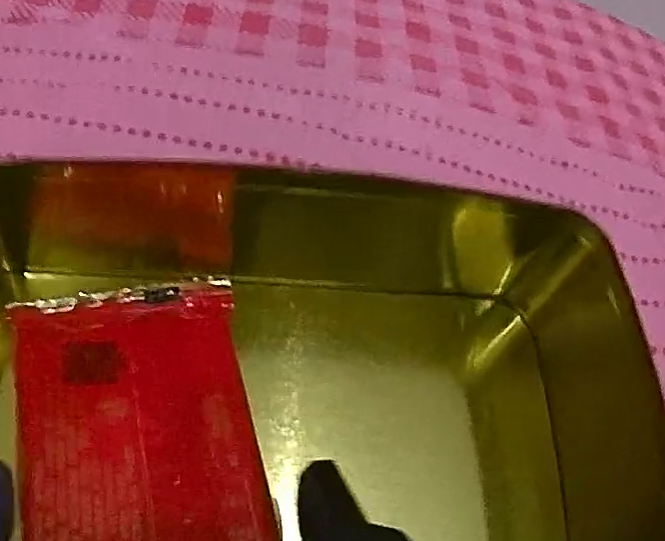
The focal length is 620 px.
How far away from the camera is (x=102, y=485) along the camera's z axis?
4.36 inches

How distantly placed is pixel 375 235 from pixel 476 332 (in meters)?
0.051

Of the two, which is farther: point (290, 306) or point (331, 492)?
point (290, 306)

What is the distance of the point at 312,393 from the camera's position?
6.40 inches

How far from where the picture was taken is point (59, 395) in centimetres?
12.5

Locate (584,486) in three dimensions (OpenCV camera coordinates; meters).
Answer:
(0.073, 0.056, 0.152)

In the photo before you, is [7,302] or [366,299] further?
[366,299]

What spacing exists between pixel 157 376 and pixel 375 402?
2.44 inches

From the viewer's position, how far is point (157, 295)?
15.8cm

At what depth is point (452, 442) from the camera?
0.166 meters

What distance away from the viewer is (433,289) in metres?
0.183

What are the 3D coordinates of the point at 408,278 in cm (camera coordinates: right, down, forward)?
(2.2, 0.2, 17.8)

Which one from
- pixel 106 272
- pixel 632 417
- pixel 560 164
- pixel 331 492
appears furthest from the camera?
pixel 560 164

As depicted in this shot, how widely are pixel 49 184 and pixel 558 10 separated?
33.6 cm

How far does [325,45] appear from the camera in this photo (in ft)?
0.848

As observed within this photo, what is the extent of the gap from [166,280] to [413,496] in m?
0.089

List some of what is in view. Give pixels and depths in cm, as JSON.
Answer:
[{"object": "red snack packet", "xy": [145, 496], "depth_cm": 11.2}, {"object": "gold tin", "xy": [623, 315], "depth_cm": 14.6}]

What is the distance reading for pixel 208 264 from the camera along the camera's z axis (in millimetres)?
164
